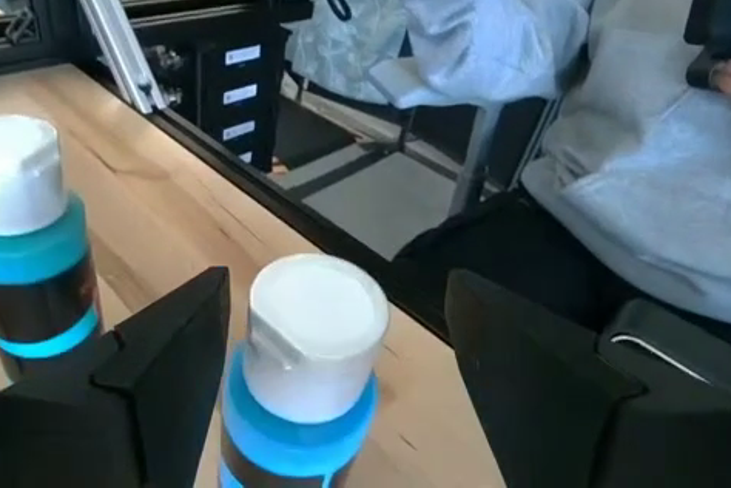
> Would an arrow drawn from the gripper pointing toward the white cap located at x=2, y=150 aim to the left or right?
Left.
> Would tapping the white-capped blue bottle located at x=19, y=226 from the right move it closer to the middle of the image?
No.
> Is the gripper's right side, from the camera's view, the side facing the white cap located at x=2, y=150?
No.
> Relative to the white-capped blue bottle located at x=19, y=226, which way, left or right in the camera view, is the gripper's sideways misalignment?
Right.
